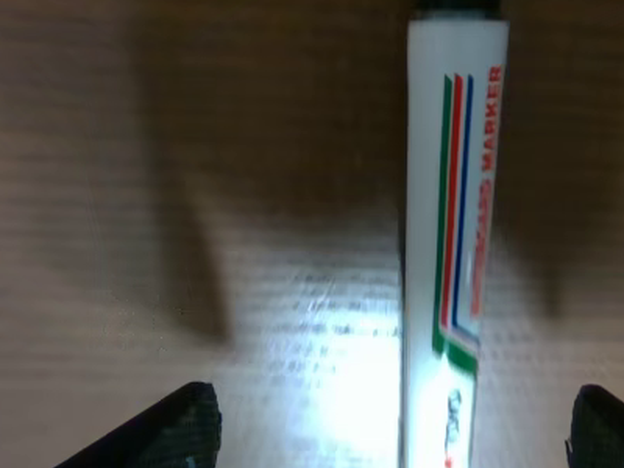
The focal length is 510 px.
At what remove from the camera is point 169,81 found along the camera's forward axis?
0.091 m

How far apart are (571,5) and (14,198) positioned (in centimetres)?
10.5

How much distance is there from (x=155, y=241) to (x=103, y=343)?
26 millimetres

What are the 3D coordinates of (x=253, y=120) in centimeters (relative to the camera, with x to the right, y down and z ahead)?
(-1.0, -2.0, 9.2)

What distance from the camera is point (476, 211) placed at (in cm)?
8.1

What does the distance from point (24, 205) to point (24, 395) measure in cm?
4.3

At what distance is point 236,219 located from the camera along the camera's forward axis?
9.9 centimetres

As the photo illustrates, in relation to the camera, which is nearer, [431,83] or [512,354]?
[431,83]

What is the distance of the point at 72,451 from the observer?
121 millimetres

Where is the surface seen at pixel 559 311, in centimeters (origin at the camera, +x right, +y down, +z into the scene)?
(5.2, 1.6, 10.0)

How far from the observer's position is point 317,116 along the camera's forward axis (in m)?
0.091

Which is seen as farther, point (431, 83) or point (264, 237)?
point (264, 237)

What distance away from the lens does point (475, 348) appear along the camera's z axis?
0.091m

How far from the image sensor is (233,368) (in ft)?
0.363

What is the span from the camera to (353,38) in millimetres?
86

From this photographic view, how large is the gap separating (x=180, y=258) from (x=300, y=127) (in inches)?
1.37

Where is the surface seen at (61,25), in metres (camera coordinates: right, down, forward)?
(-0.041, -0.034, 0.090)

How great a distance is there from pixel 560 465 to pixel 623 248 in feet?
0.186

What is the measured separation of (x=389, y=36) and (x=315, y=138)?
22 mm

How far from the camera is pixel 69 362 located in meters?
0.113
